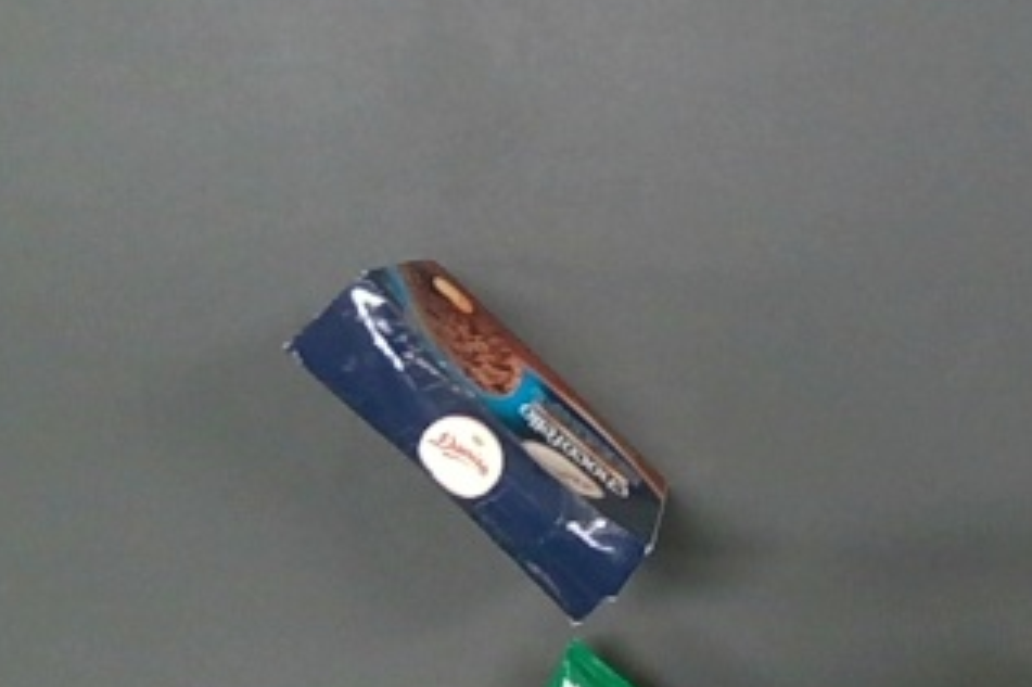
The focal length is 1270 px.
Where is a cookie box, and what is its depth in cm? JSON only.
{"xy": [473, 437], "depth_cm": 48.4}
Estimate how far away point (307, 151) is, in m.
0.520
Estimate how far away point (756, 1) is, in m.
0.513
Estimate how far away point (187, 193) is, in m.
0.522
